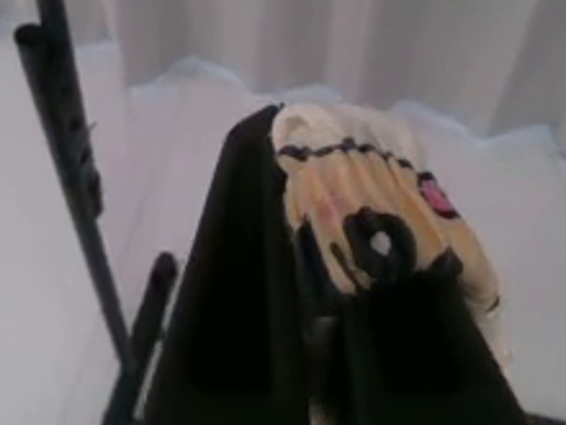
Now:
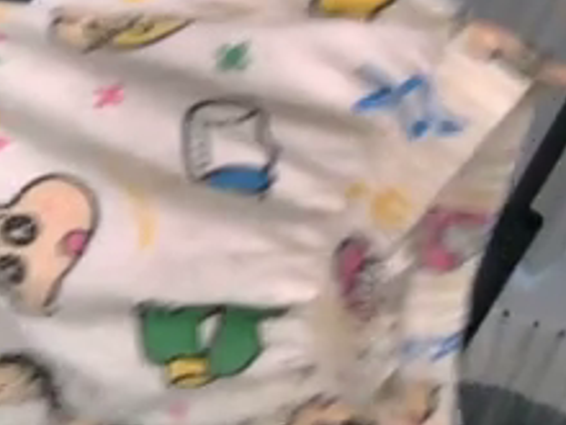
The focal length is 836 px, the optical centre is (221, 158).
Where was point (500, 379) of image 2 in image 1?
out of view
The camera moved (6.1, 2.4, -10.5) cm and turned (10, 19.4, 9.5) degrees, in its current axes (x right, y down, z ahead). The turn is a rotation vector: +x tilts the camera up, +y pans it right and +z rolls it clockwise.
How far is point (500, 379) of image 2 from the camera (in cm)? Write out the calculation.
Match in image 1: out of view, so can't triangulate
Depth ≈ 116.8 cm
